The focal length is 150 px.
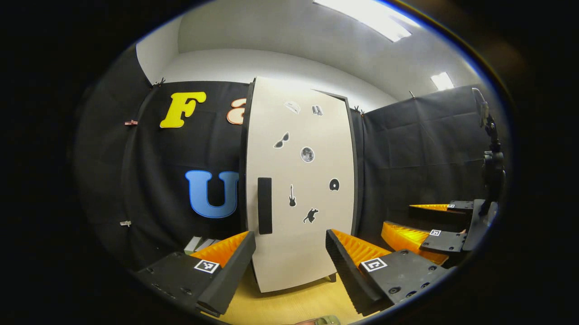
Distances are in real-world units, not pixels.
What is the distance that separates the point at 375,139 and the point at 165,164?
1.77m

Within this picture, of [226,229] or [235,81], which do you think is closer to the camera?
[226,229]

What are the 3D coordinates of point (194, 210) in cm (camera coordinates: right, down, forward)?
(-54.6, 30.0, 68.2)

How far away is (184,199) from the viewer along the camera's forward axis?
26.41 inches

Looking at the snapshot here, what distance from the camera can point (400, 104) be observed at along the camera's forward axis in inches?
35.92

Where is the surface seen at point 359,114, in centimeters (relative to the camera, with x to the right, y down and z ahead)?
(81.5, -64.7, 141.0)

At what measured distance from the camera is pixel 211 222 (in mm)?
709

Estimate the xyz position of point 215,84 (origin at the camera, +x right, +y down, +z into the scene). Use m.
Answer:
(-0.534, -0.674, 0.813)

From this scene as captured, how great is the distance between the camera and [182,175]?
0.68 meters

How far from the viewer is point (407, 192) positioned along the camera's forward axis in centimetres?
85.6

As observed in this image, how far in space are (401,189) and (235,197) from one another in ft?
4.12

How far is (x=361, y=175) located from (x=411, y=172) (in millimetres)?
533

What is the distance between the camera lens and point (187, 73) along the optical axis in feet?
2.48

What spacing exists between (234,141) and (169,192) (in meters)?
0.55

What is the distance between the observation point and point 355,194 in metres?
0.47

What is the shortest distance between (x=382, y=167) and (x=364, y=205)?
440 mm

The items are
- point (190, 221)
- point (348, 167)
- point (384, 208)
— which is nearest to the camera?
point (348, 167)

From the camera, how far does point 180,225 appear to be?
62.7 cm

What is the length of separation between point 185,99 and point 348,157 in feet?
3.52

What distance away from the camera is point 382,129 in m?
1.18

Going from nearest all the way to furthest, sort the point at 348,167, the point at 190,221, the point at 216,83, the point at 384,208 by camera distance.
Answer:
the point at 348,167 < the point at 190,221 < the point at 216,83 < the point at 384,208

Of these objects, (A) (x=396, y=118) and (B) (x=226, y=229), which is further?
(A) (x=396, y=118)

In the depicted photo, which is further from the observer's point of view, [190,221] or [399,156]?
[399,156]
